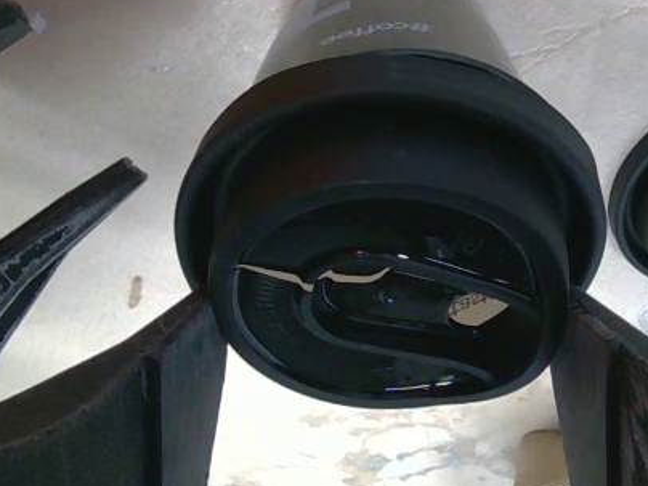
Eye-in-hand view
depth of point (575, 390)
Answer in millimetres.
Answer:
approx. 118 millimetres
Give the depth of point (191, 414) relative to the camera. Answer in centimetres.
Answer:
approx. 11.7 centimetres
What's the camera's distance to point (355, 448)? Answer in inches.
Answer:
approx. 14.3 inches
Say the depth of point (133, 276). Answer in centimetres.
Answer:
approx. 28.7 centimetres
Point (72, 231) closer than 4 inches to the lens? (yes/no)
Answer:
no
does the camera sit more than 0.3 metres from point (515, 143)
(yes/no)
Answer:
no
